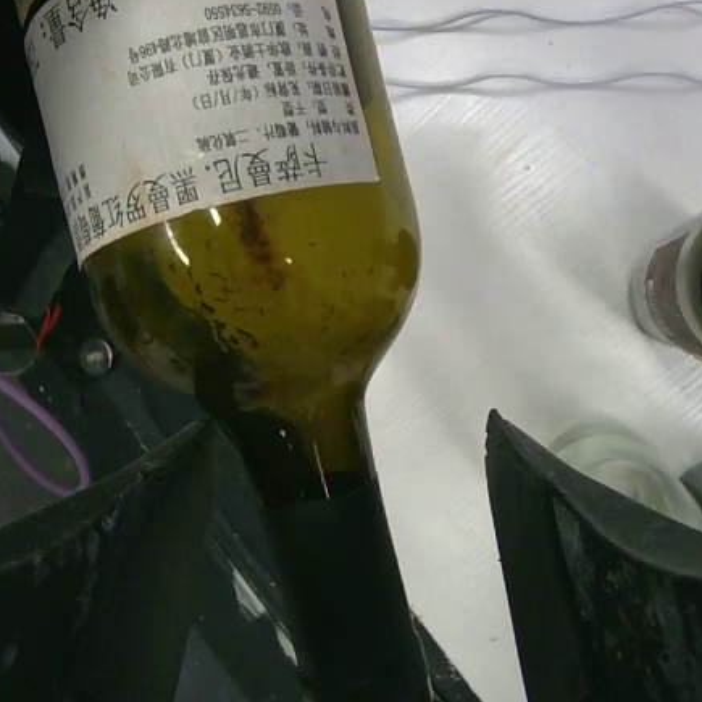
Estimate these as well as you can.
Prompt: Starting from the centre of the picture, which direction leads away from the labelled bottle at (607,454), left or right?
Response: left

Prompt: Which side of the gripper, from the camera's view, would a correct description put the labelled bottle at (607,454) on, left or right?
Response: right

